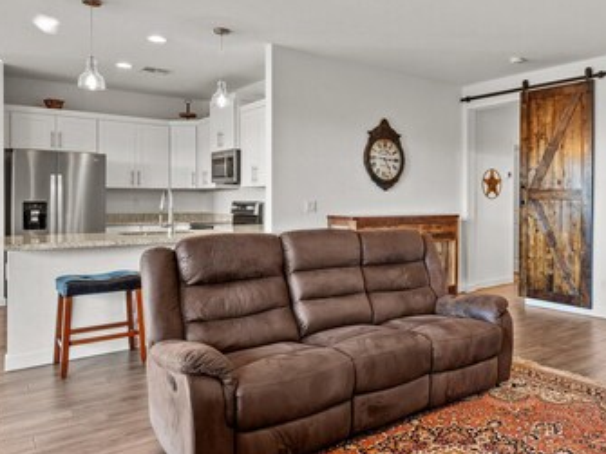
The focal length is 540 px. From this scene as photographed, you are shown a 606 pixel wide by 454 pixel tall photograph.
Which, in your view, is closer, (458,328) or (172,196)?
(458,328)

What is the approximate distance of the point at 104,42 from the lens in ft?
17.7

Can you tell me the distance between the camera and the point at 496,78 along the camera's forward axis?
20.1ft

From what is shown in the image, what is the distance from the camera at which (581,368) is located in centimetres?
361

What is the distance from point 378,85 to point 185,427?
4.43 meters

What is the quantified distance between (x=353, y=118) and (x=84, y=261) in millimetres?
2856

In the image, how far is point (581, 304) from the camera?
207 inches

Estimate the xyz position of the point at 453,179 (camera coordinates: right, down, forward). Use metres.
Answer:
(1.90, -0.59, 6.61)

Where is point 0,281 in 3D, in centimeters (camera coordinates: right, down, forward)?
(-318, 57, 659)

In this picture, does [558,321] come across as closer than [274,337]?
No

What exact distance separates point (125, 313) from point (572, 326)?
388 cm

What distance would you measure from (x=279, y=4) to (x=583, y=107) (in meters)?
3.26

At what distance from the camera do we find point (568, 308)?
5.42 metres

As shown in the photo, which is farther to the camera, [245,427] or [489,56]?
[489,56]

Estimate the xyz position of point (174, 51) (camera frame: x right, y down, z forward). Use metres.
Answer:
(-1.23, -1.75, 5.63)

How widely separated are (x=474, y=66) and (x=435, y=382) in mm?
3827

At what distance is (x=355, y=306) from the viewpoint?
340cm

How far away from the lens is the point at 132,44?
17.8 ft

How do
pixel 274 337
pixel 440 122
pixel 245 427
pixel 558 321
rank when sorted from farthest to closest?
pixel 440 122, pixel 558 321, pixel 274 337, pixel 245 427

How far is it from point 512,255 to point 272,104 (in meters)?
4.26

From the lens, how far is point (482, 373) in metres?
3.16

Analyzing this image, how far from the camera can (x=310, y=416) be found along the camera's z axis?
2573 mm

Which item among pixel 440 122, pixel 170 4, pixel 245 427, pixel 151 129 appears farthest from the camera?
pixel 151 129
